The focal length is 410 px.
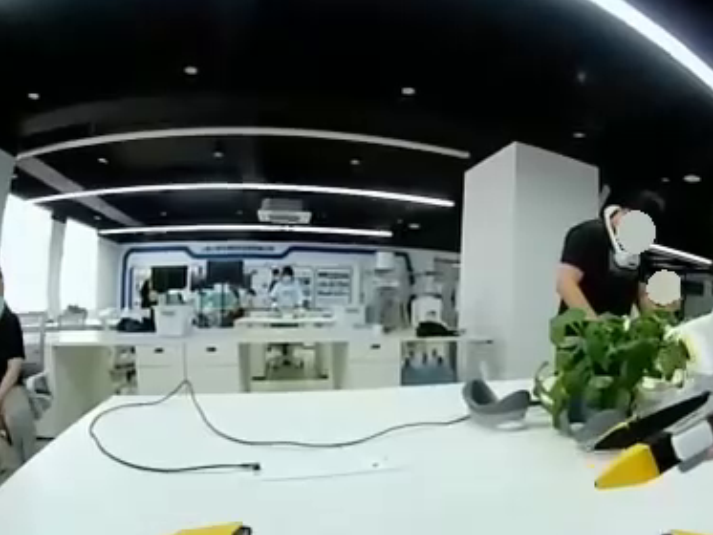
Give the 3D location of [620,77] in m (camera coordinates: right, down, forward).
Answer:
(1.622, -1.384, 2.079)

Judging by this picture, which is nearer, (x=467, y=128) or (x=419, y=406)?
(x=419, y=406)

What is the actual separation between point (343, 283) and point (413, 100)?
3.25 meters

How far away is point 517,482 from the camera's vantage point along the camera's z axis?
1.687 ft

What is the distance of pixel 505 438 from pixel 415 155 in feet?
12.82

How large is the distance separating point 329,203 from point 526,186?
2924 millimetres

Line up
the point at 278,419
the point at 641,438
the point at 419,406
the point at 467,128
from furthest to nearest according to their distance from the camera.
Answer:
the point at 467,128
the point at 419,406
the point at 278,419
the point at 641,438

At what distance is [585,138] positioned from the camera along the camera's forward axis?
299.8cm

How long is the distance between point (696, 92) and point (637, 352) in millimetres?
2523

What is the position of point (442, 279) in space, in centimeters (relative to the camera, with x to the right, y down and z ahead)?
(118.7, 17.0, 550.6)

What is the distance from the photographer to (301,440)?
29.60 inches

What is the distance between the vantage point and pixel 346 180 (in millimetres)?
5165

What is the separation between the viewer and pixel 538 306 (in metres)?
3.10

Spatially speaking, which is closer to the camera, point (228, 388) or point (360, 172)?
point (228, 388)

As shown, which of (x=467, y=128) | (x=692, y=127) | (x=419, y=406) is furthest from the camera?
(x=467, y=128)

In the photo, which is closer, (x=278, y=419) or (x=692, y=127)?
(x=278, y=419)

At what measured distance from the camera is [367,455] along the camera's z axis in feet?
2.17

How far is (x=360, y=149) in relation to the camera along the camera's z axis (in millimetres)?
4210

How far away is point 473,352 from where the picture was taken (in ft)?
10.37

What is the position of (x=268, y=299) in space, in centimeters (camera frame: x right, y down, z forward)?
(-124.7, 40.5, 560.1)

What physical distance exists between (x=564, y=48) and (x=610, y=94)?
61.0 centimetres

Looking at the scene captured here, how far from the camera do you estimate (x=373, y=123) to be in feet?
11.41

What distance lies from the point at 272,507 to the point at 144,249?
6.13m
